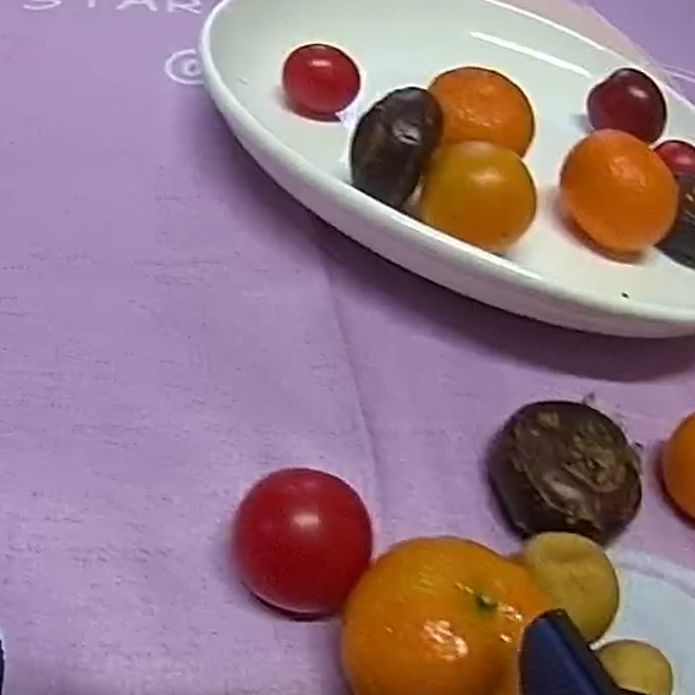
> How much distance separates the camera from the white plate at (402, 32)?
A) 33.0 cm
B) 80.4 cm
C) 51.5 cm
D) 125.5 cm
A
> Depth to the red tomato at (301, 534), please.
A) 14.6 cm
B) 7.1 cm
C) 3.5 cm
A
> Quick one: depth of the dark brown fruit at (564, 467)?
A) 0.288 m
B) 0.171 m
B
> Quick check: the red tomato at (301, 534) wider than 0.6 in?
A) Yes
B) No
A
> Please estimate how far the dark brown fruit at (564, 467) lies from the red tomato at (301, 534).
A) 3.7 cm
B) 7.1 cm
B
